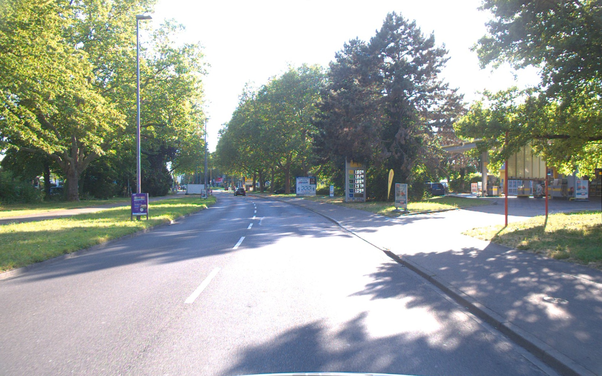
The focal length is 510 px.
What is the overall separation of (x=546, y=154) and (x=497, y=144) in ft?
11.6

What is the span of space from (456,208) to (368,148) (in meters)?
11.7

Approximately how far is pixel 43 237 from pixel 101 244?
1457 millimetres

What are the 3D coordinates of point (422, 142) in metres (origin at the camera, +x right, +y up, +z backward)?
(8.59, 2.97, -37.41)

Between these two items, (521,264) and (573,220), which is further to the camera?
(573,220)

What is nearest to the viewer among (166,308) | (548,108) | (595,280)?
(166,308)

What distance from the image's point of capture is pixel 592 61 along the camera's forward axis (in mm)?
13736

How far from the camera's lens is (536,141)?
58.3 ft

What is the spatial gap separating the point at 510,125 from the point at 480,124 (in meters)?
0.90

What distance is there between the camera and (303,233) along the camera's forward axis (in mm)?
16955

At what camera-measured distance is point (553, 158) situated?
750 inches

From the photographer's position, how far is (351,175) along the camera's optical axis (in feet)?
145

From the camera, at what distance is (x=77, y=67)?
28917 mm

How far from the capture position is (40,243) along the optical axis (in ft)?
40.9

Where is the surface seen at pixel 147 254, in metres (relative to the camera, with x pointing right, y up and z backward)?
(-3.67, -1.54, -11.71)

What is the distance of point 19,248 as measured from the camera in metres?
11.3

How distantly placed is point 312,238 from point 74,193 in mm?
33433

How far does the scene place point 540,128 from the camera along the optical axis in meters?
16.1

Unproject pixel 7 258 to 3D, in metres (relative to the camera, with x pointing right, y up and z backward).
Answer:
(-5.85, -1.37, -9.91)

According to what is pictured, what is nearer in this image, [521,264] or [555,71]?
[521,264]

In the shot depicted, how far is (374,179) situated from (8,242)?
1358 inches

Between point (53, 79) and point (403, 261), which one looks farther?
point (53, 79)

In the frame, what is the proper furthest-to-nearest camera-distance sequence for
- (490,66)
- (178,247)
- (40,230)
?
(490,66)
(40,230)
(178,247)
